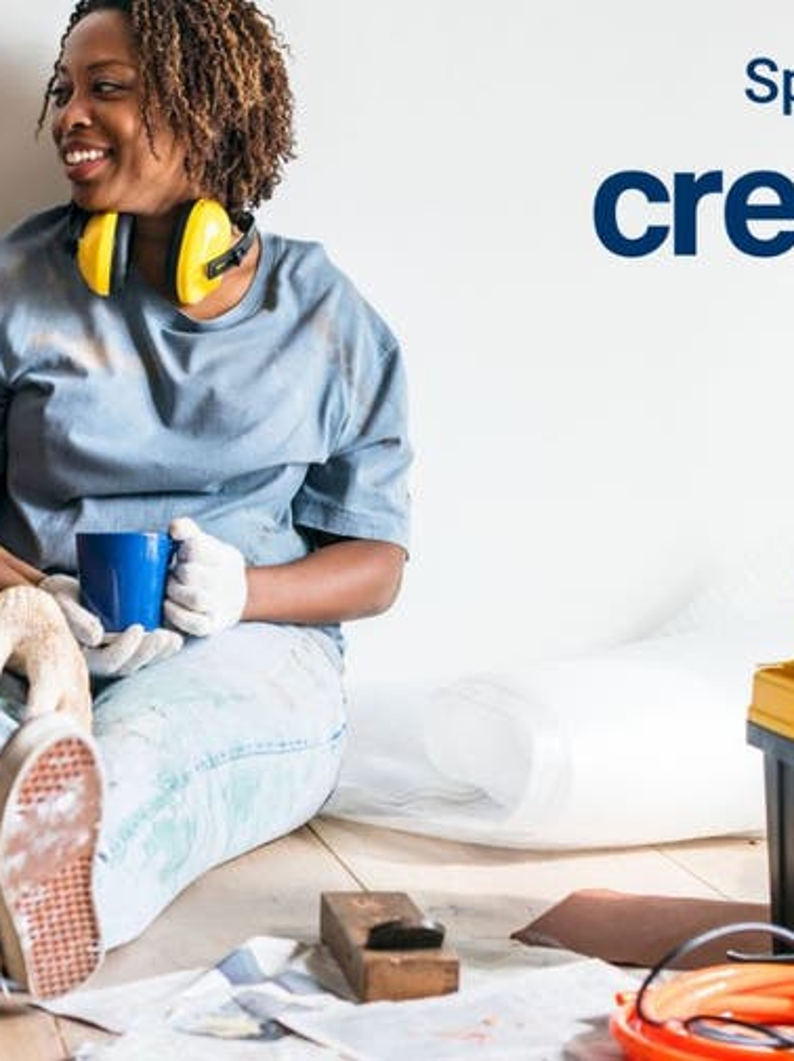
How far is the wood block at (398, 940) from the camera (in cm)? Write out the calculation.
Endpoints: (326, 953), (457, 954)
True size ≈ 11.8 cm
Size in the image = sqrt((457 - 326)^2 + (954 - 953)^2) = 131 px
Focal length ≈ 2000 px
Distance from the camera = focal length * true size / size in the image = 2000 * 11.8 / 131 = 180.2 cm
